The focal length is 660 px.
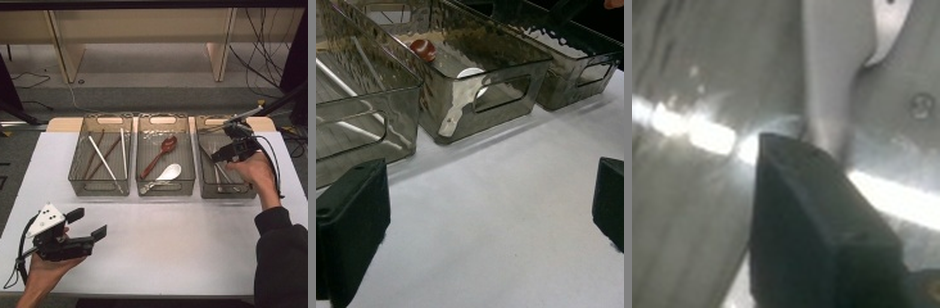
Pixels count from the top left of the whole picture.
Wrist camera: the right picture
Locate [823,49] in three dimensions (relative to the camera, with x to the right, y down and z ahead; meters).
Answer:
(0.011, -0.032, 0.213)

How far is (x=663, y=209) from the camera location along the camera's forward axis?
19.9 centimetres

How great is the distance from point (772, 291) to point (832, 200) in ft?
0.06

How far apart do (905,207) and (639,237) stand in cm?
7.8

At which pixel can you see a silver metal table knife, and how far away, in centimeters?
(823, 7), 21.6 centimeters

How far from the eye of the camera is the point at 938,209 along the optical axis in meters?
0.20

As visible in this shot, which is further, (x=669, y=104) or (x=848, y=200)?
(x=669, y=104)

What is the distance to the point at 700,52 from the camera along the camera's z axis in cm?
21.0

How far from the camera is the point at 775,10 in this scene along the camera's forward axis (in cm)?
21.5

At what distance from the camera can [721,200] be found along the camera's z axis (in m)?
0.20

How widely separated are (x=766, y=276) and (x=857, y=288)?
22mm

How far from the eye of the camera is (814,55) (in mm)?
212

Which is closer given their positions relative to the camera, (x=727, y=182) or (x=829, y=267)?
(x=829, y=267)

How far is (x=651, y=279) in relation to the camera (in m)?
0.20

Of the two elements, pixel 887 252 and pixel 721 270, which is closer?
pixel 887 252

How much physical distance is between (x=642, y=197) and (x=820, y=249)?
130mm

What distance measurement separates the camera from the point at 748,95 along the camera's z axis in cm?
20.8

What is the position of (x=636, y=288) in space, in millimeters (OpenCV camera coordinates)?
(-45, 41, 194)
